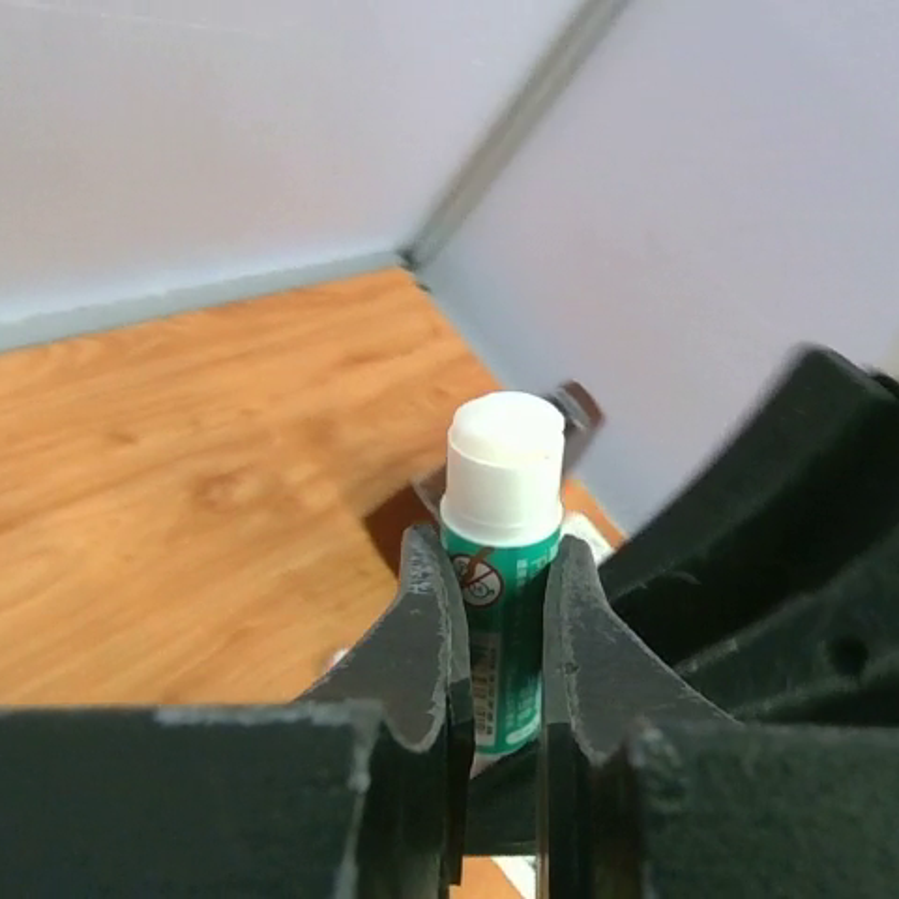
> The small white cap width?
I'd put it at 17 mm.
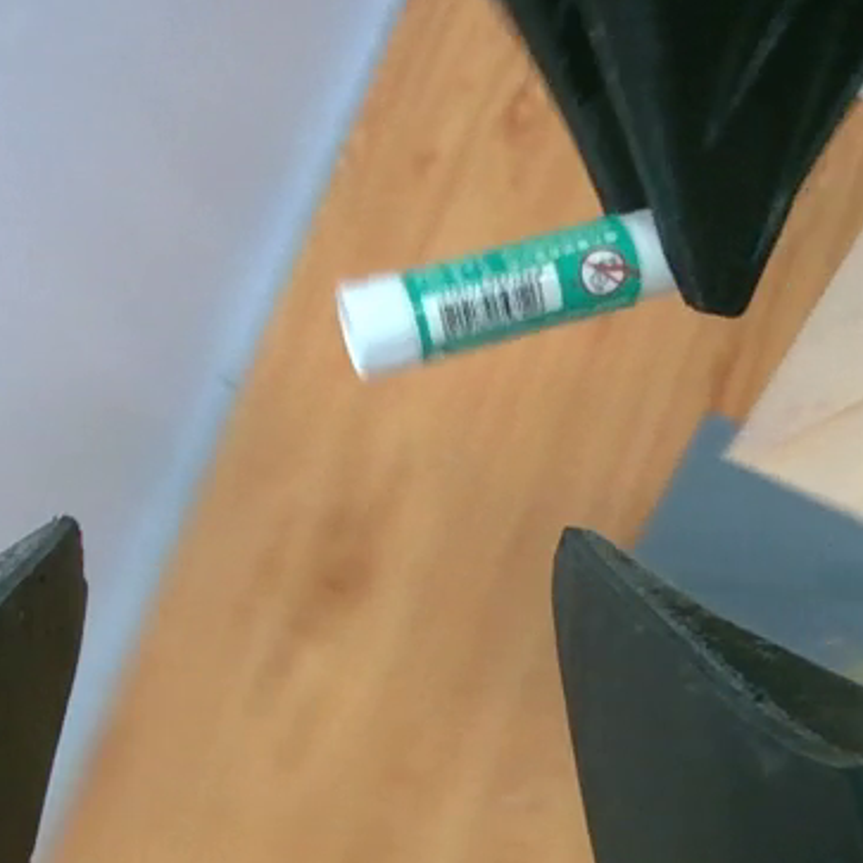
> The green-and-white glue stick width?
I'd put it at 18 mm.
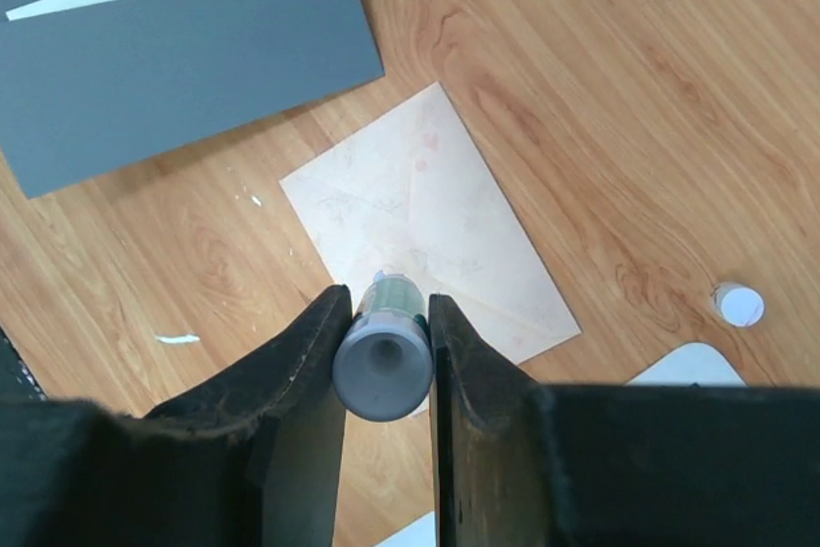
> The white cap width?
I'd put it at 22 mm.
